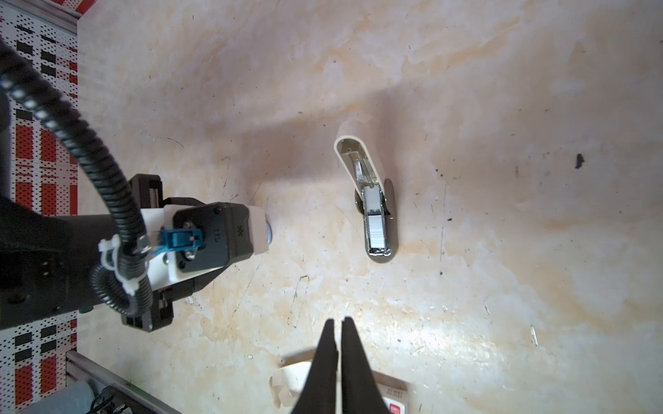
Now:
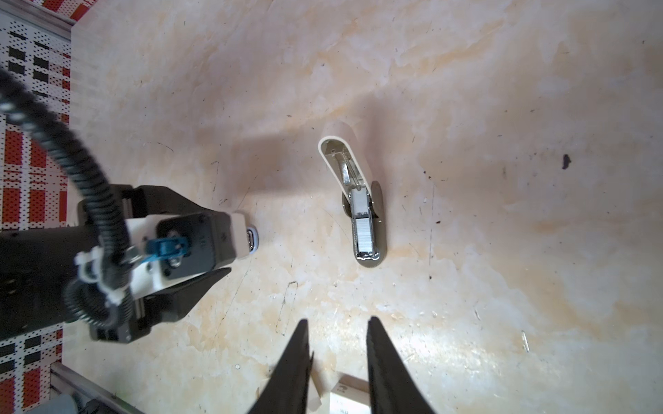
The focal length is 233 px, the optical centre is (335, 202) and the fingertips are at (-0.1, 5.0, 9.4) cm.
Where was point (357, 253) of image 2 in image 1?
[370, 249]
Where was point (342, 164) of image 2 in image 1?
[356, 162]
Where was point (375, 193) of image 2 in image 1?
[387, 191]
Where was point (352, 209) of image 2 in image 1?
[364, 206]
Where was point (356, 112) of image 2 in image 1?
[368, 110]
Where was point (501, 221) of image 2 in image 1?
[512, 219]
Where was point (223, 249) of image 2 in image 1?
[239, 243]
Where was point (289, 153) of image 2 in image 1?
[301, 150]
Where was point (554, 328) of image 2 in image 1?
[562, 323]
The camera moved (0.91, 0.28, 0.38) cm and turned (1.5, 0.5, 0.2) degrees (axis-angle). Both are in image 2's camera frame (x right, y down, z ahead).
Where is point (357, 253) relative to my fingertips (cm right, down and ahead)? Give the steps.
In image 1: (370, 249)
Lens distortion: small
Corrected for the turn = (370, 249) rotated by (-1.5, -0.5, -0.2) degrees = (368, 255)
Disparity in x = 368 - 357 = 11 px
Pixels from centre = 368 - 335 = 33 px
Depth = (focal length × move right - pixels from centre × move ahead) / disparity = (233 × 0.91 - 33 × 0.38) / 11 = (212.03 - 12.54) / 11 = 199.49 / 11 = 18.1 cm
Right of the camera ≈ 1.7 cm
Down from the camera ≈ 3.7 cm
Offset = (right, down, depth) - fingertips = (1.7, 3.7, 18.1) - (-0.1, 5.0, 9.4) = (1.8, -1.3, 8.7) cm
Would the fingertips close on that exact spot? no
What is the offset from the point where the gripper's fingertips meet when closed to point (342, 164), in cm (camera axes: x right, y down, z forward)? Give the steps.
In image 1: (356, 162)
Lens distortion: small
Corrected for the turn = (356, 162) rotated by (-1.5, -0.5, -0.2) degrees = (354, 168)
Disparity in x = 354 - 342 = 12 px
Pixels from centre = 354 - 335 = 19 px
Depth = (focal length × move right - pixels from centre × move ahead) / disparity = (233 × 0.91 - 19 × 0.38) / 12 = (212.03 - 7.22) / 12 = 204.81 / 12 = 17.1 cm
Right of the camera ≈ 0.5 cm
Down from the camera ≈ -2.6 cm
Offset = (right, down, depth) - fingertips = (0.5, -2.6, 17.1) - (-0.1, 5.0, 9.4) = (0.6, -7.6, 7.7) cm
Would the fingertips close on that exact spot? no
